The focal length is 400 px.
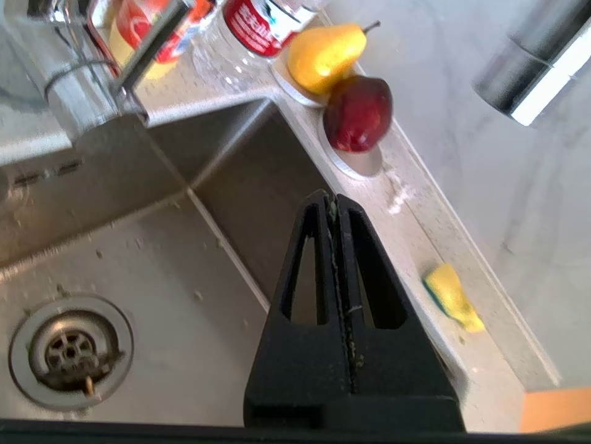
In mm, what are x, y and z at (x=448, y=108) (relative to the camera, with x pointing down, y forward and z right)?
(-133, 462, 179)

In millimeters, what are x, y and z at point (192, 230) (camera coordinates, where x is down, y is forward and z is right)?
(13, 564, -146)

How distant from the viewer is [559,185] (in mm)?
429

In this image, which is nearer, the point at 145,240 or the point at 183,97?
the point at 183,97

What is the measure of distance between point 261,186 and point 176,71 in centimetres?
17.9

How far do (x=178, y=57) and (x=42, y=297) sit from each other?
293 mm

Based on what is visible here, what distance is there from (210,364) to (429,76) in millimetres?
443

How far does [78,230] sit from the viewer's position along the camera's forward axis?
17.34 inches

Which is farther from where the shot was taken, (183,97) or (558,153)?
(558,153)

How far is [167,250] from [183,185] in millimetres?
89

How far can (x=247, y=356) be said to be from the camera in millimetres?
542

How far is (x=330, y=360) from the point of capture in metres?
0.07

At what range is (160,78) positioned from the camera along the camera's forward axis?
33.3 centimetres

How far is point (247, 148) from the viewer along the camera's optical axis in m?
0.47

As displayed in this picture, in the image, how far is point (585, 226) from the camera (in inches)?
16.87

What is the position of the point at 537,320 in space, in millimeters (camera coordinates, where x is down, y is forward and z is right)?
(124, 496, 306)

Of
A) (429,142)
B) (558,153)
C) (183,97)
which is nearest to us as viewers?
(183,97)

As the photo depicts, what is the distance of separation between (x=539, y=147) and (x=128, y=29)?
16.28 inches

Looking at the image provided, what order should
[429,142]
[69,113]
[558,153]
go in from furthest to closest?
[429,142] → [558,153] → [69,113]

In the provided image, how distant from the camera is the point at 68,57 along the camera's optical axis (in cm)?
20.6

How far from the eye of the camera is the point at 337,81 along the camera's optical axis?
0.46 m

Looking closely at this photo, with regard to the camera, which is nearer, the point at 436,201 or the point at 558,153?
the point at 558,153

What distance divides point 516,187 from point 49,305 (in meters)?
0.53
